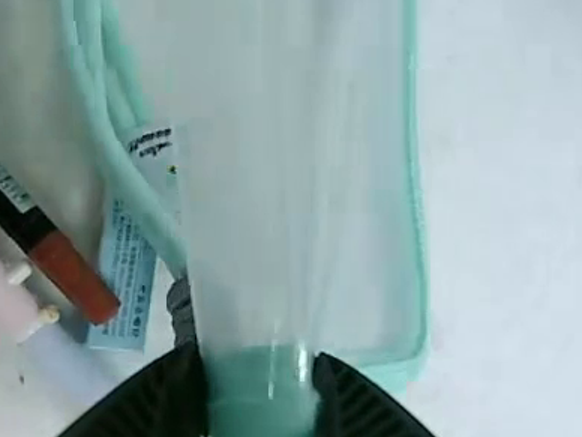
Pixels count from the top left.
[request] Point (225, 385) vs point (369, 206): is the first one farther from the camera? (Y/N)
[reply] N
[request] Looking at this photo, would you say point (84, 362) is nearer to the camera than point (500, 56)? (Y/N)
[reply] Y
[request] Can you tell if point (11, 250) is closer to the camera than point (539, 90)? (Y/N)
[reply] Y
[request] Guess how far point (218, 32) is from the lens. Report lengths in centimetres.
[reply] I'd say 20.3 centimeters.
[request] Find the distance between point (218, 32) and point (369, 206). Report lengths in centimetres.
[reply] I get 7.3 centimeters.
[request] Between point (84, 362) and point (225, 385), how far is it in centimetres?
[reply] Close to 6.1 centimeters.
